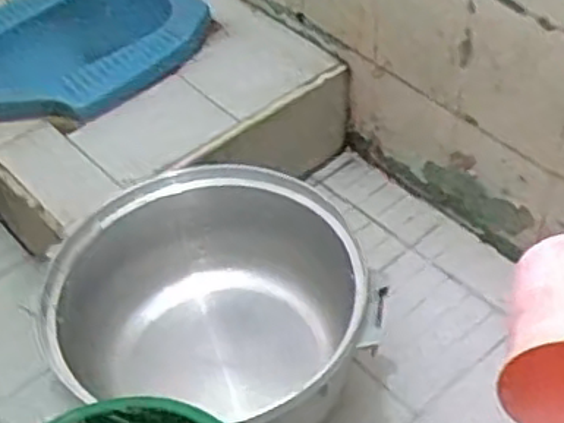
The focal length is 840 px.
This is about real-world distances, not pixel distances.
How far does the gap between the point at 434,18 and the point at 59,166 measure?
0.69m

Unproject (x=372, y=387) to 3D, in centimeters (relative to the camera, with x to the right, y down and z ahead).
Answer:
(14.7, 28.5, 135.6)

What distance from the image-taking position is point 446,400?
1353mm

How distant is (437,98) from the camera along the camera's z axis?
1440 millimetres

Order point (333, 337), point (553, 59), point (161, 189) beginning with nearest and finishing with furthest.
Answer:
point (553, 59) → point (161, 189) → point (333, 337)

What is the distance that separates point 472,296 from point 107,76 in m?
0.79

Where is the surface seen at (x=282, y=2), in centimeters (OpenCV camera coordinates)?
(0.0, -42.3, 171.1)

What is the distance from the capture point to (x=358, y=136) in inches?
68.50

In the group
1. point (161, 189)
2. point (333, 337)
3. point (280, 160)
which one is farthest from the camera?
point (280, 160)

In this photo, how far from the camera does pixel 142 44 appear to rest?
1.66 m

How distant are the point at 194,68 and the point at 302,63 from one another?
0.21 meters

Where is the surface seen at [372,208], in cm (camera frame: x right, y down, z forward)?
(18.2, -0.6, 167.7)

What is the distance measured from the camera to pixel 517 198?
4.868ft

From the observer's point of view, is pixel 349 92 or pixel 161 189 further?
pixel 349 92

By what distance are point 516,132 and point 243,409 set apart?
65.3 centimetres

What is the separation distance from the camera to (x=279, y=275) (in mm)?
1499

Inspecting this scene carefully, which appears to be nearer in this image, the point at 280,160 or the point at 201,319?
the point at 201,319

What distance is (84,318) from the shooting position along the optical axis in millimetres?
1374

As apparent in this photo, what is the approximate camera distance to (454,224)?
1650 mm

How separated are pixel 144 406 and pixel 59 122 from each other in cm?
69.3

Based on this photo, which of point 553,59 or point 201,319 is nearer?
point 553,59

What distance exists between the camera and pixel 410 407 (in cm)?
134.1

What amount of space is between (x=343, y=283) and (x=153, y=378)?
15.07 inches
